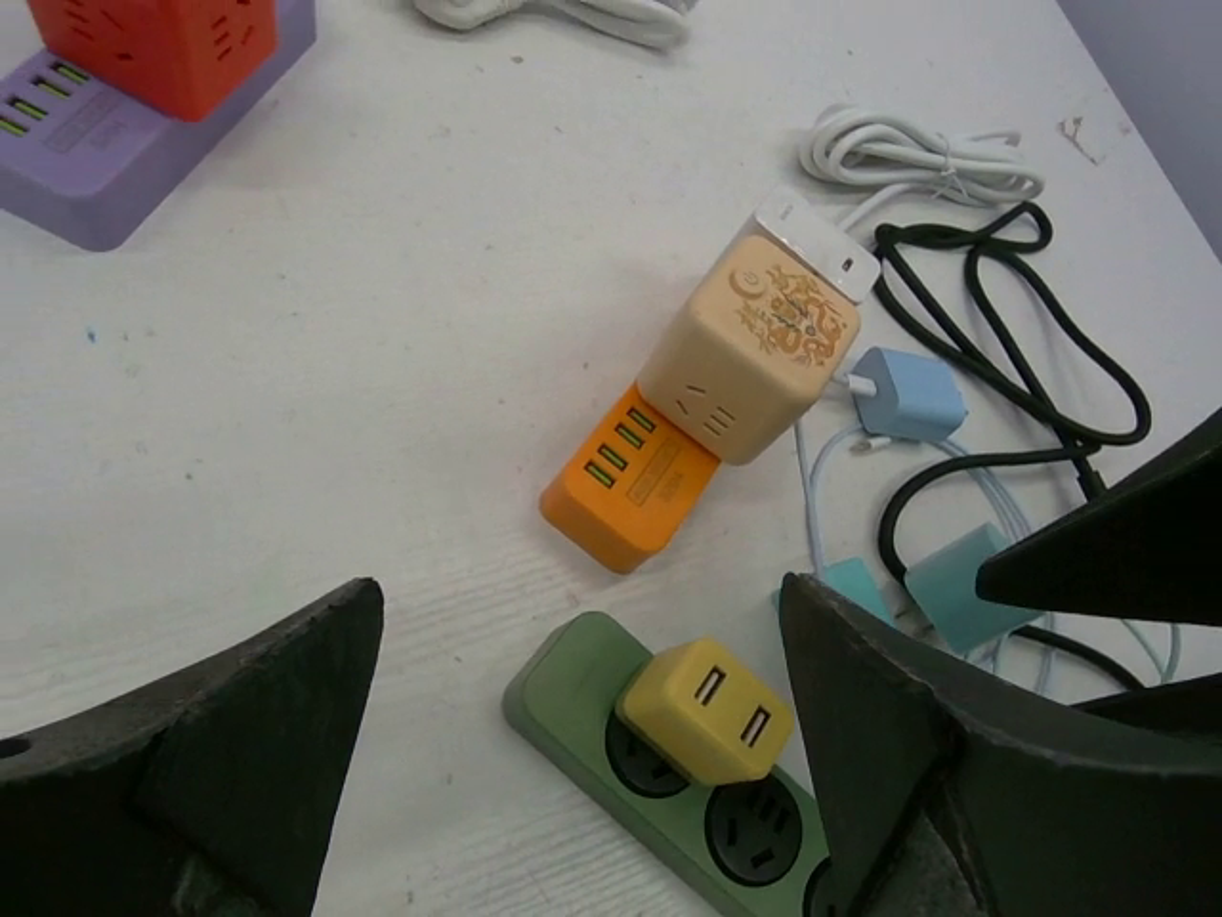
Is a finger opening of 0.03 metres too small for the plug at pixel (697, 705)? True or false?
True
Relative to the socket strip at pixel (90, 161), is the plug on the left or the right in the image?
right
which direction does the socket strip at pixel (90, 161) need to be dragged to reach the green plastic power strip at pixel (562, 698), right or left?
right
relative to the plug, is the socket strip at pixel (90, 161) down or up in the photo
up
